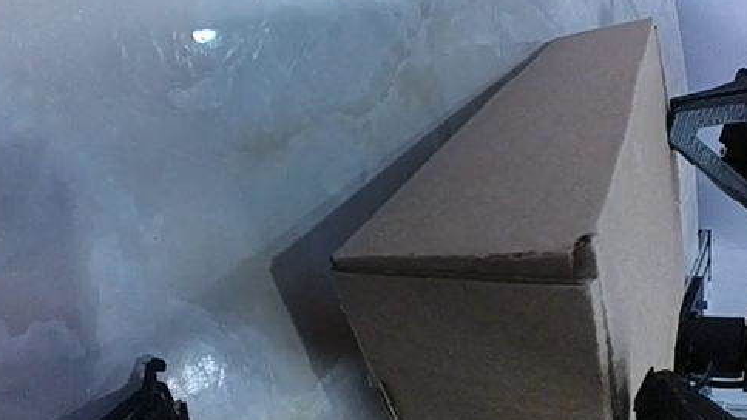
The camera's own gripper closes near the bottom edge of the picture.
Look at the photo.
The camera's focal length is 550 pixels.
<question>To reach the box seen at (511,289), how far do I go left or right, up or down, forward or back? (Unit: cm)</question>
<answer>To touch the box, the robot must shift its gripper 1.7 cm right, 2.8 cm up and 0.4 cm forward.</answer>
